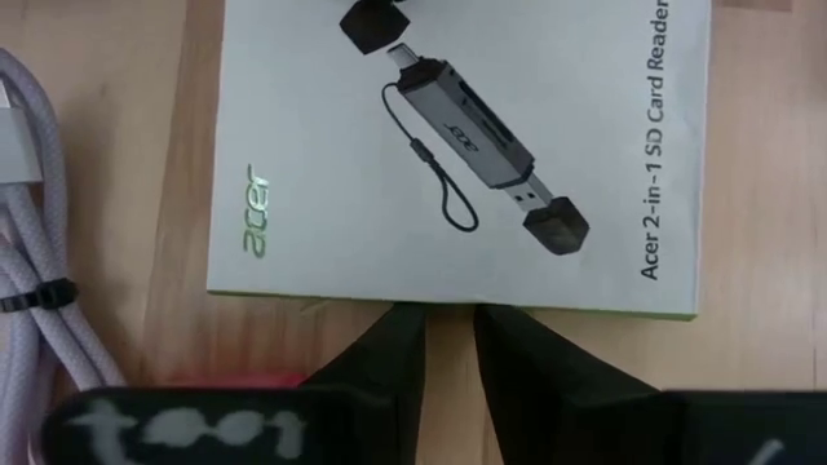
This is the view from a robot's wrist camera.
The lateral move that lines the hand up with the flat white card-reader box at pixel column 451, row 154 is 0.2 cm left.
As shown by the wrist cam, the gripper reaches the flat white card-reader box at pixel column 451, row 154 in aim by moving up.
